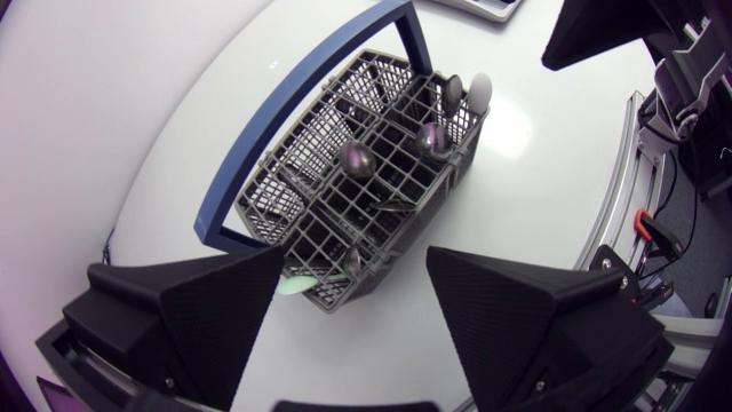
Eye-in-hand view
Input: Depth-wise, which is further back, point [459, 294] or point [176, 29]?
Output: Point [176, 29].
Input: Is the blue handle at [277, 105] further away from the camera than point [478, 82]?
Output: No.
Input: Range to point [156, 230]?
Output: ~46.6cm.
